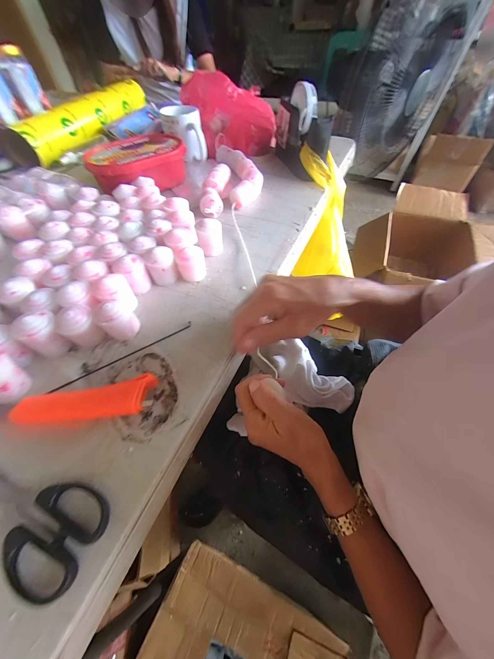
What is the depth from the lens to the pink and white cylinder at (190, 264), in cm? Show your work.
Opposite edges: (191, 245), (191, 282)
Real span parallel to the image plane ≈ 5.1 cm
Span in the image = 282 − 245 = 37 px
Focal length ≈ 250 px
Depth = focal length × real span ÷ span in the image = 250 × 5.1 ÷ 37 = 34.5 cm
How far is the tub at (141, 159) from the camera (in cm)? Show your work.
Opposite edges: (84, 166), (185, 159)
Real span parallel to the image plane ≈ 20.4 cm
Span in the image = √((185 − 84)² + (166 − 159)²) = 101 px
Depth = focal length × real span ÷ span in the image = 250 × 20.4 ÷ 101 = 50.5 cm
